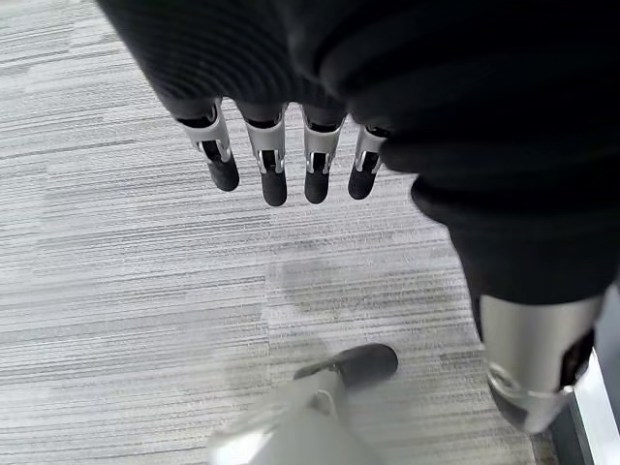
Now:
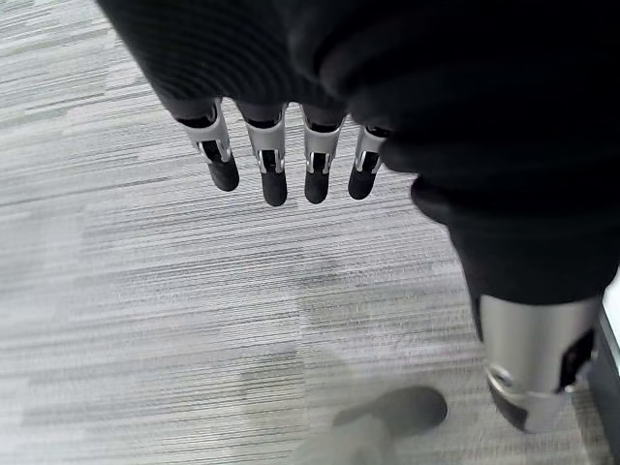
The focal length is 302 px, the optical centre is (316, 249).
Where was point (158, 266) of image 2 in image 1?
[124, 230]
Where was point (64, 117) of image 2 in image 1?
[26, 74]
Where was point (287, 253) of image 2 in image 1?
[254, 220]
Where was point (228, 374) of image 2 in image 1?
[194, 335]
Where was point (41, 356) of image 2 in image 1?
[3, 316]
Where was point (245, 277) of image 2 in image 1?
[212, 243]
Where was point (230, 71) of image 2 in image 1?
on the gripper
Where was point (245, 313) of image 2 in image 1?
[212, 277]
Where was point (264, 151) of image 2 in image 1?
on the gripper
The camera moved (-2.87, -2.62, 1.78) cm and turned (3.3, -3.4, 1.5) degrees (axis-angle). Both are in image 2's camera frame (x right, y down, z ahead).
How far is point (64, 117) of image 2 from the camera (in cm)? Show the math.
Same point in image 1: (26, 74)
Lens distortion: small
With the camera's turn undone = (26, 74) rotated by (-3.3, 3.4, -1.5) degrees = (62, 111)
Parallax in y = 111 - 117 = -6 px, too small to triangulate
Estimated depth ≈ 72.4 cm
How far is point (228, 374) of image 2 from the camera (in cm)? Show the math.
Same point in image 1: (194, 335)
Lens distortion: small
With the camera's turn undone = (194, 335) rotated by (-3.3, 3.4, -1.5) degrees = (215, 355)
Parallax in y = 355 - 374 = -19 px
Pixels from centre = 355 - 249 = 106 px
Depth = (focal length * move down - pixels from centre * move ahead) / parallax = (302 * (-2.62) - 106 * 1.78) / (-19) = (-791.24 - 188.68) / (-19) = -979.92 / (-19) = 51.6 cm
